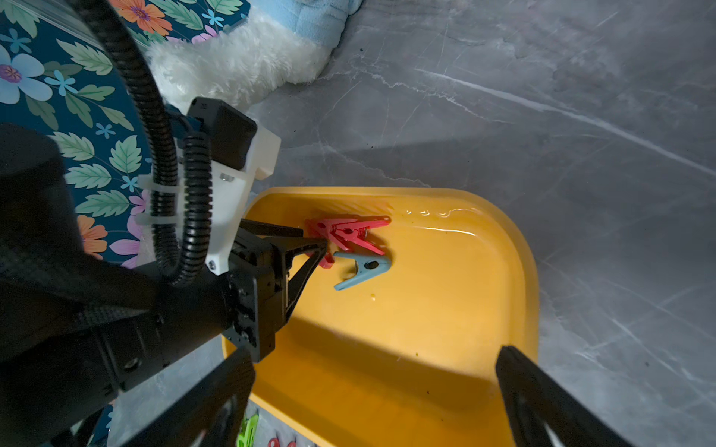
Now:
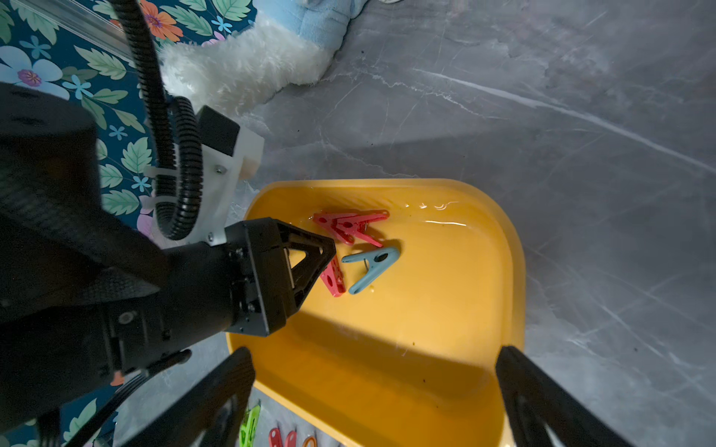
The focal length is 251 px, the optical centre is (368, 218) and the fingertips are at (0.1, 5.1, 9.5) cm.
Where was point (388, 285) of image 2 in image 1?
[387, 292]
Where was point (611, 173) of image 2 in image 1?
[622, 181]
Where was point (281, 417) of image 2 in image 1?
[280, 428]
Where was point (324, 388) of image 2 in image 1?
[322, 400]
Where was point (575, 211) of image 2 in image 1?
[584, 220]
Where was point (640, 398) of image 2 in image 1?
[652, 414]
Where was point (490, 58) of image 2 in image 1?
[495, 59]
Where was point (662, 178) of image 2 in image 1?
[675, 188]
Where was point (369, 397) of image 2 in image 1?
[369, 409]
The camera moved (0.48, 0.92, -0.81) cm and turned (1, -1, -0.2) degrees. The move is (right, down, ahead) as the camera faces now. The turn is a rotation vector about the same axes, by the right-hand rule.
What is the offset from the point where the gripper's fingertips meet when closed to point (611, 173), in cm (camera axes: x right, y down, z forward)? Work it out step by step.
Same point in image 1: (622, 181)
Lens distortion: small
Corrected for the turn = (622, 181) rotated by (-1, 1, 0.2) degrees = (631, 186)
Shift in x = 631 - 611 = 20 px
Pixels from centre = 631 - 368 = 263 px
Depth = (focal length * move right - pixels from centre * move ahead) / shift = (251 * 0.48 - 263 * (-0.81)) / 20 = (120.48 - (-213.03)) / 20 = 333.51 / 20 = 16.7 cm
Right of the camera: about 16.2 cm
Down from the camera: about -2.7 cm
Offset = (right, down, depth) - fingertips = (16.2, -2.7, 16.7) - (0.1, 5.1, 9.5) = (16.1, -7.8, 7.2) cm
Between the fingers? no
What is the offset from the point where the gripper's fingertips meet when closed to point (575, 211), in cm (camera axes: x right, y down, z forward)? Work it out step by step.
Same point in image 1: (584, 220)
Lens distortion: small
Corrected for the turn = (584, 220) rotated by (-1, 1, 0.2) degrees = (592, 225)
Shift in x = 592 - 575 = 17 px
Pixels from centre = 592 - 368 = 224 px
Depth = (focal length * move right - pixels from centre * move ahead) / shift = (251 * 0.48 - 224 * (-0.81)) / 17 = (120.48 - (-181.44)) / 17 = 301.92 / 17 = 17.8 cm
Right of the camera = (x - centre x) * depth / focal length = (575 - 368) * 17.8 / 251 = 14.7 cm
Down from the camera = (y - centre y) * depth / focal length = (211 - 218) * 17.8 / 251 = -0.5 cm
Offset = (right, down, depth) - fingertips = (14.7, -0.5, 17.8) - (0.1, 5.1, 9.5) = (14.6, -5.6, 8.3) cm
Between the fingers? no
